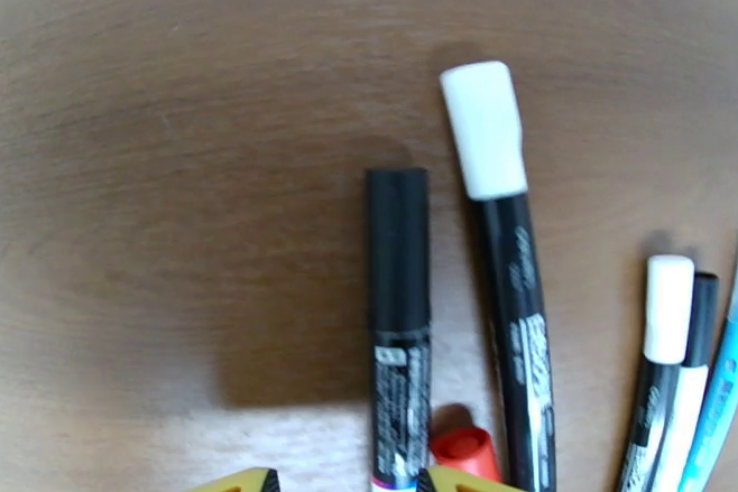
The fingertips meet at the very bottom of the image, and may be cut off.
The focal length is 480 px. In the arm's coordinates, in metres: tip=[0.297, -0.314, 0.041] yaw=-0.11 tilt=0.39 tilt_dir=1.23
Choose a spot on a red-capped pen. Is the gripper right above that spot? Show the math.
Red-capped pen: pixel (463, 447)
Spot straight below the gripper: (349, 413)
Gap right in the picture ≈ 0.030 m
Gap up in the picture ≈ -0.008 m
Picture right, in the arm's axes = (cos(yaw), sin(yaw)) = (cos(-0.11), sin(-0.11)) = (0.994, -0.110)
Picture up, in the arm's axes = (-sin(yaw), cos(yaw)) = (0.110, 0.994)
Move = gap right × picture right + gap up × picture up = 0.030 × (0.994, -0.110) + (-0.008) × (0.110, 0.994) = (0.029, -0.011) m
New position = tip + move = (0.297, -0.314) + (0.029, -0.011) = (0.326, -0.325) m
Distance to move = √(0.029² + (-0.011)²) = 0.031 m
Lined up (within 0.02 m)? 0.031 ≥ 0.02, so no
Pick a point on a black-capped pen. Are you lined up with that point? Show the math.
Black-capped pen: pixel (397, 275)
Spot straight below the gripper: (349, 413)
Gap right in the picture ≈ 0.009 m
Gap up in the picture ≈ 0.041 m
Picture right, in the arm's axes = (cos(yaw), sin(yaw)) = (cos(-0.11), sin(-0.11)) = (0.994, -0.110)
Picture up, in the arm's axes = (-sin(yaw), cos(yaw)) = (0.110, 0.994)
Move = gap right × picture right + gap up × picture up = 0.009 × (0.994, -0.110) + 0.041 × (0.110, 0.994) = (0.013, 0.040) m
New position = tip + move = (0.297, -0.314) + (0.013, 0.040) = (0.310, -0.274) m
Distance to move = √(0.013² + 0.040²) = 0.042 m
Lined up (within 0.02 m)? 0.042 ≥ 0.02, so no
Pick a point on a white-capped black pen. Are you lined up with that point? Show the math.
White-capped black pen: pixel (505, 263)
Spot straight below the gripper: (349, 413)
Gap right in the picture ≈ 0.035 m
Gap up in the picture ≈ 0.043 m
Picture right, in the arm's axes = (cos(yaw), sin(yaw)) = (cos(-0.11), sin(-0.11)) = (0.994, -0.110)
Picture up, in the arm's axes = (-sin(yaw), cos(yaw)) = (0.110, 0.994)
Move = gap right × picture right + gap up × picture up = 0.035 × (0.994, -0.110) + 0.043 × (0.110, 0.994) = (0.040, 0.039) m
New position = tip + move = (0.297, -0.314) + (0.040, 0.039) = (0.337, -0.275) m
Distance to move = √(0.040² + 0.039²) = 0.056 m
Lined up (within 0.02 m)? 0.056 ≥ 0.02, so no
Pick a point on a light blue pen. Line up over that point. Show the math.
Light blue pen: pixel (729, 365)
Spot straight below the gripper: (349, 413)
Gap right in the picture ≈ 0.144 m
Gap up in the picture ≈ 0.002 m
Picture right, in the arm's axes = (cos(yaw), sin(yaw)) = (cos(-0.11), sin(-0.11)) = (0.994, -0.110)
Picture up, in the arm's axes = (-sin(yaw), cos(yaw)) = (0.110, 0.994)
Move = gap right × picture right + gap up × picture up = 0.144 × (0.994, -0.110) + 0.002 × (0.110, 0.994) = (0.143, -0.014) m
New position = tip + move = (0.297, -0.314) + (0.143, -0.014) = (0.440, -0.328) m
Distance to move = √(0.143² + (-0.014)²) = 0.144 m
Already lined up (within 0.02 m)? 0.144 ≥ 0.02, so no
